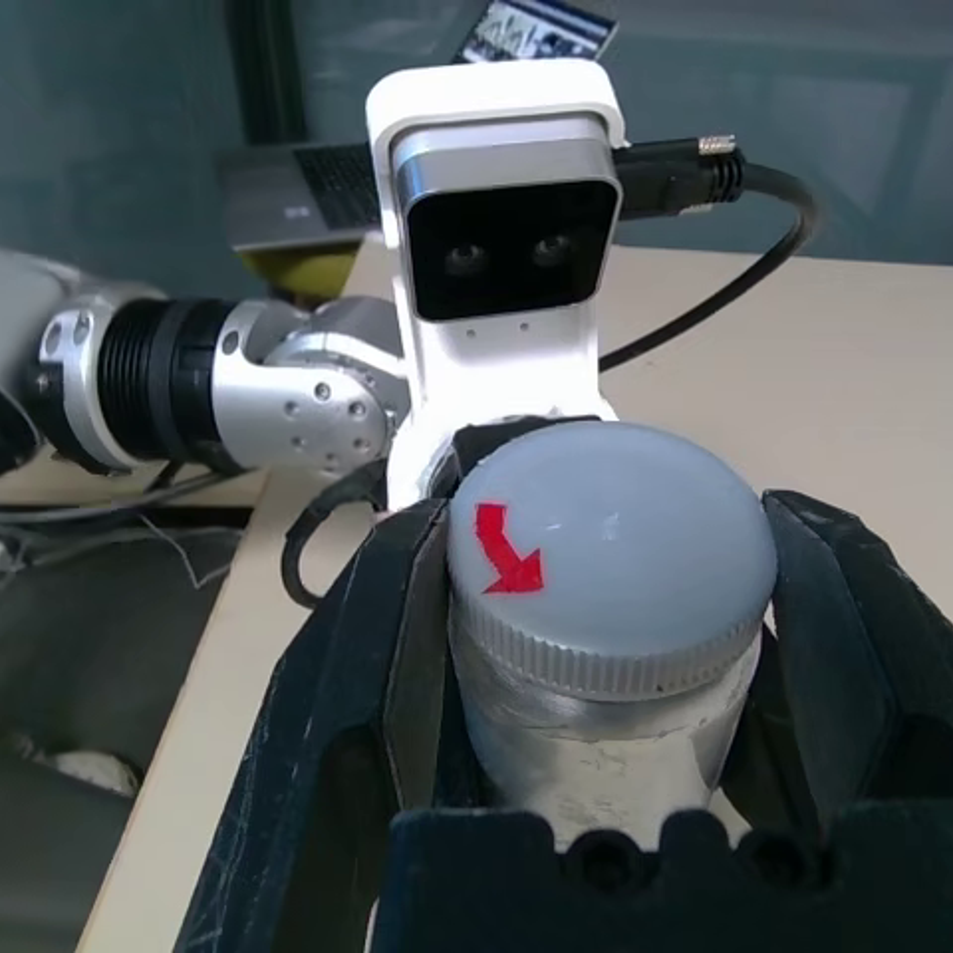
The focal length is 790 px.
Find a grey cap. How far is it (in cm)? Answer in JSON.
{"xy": [616, 554], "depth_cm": 11.6}
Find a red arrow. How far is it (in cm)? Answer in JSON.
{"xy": [519, 574], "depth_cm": 11.2}
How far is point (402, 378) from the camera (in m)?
0.264
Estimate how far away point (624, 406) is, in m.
0.516
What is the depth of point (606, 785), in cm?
12.5
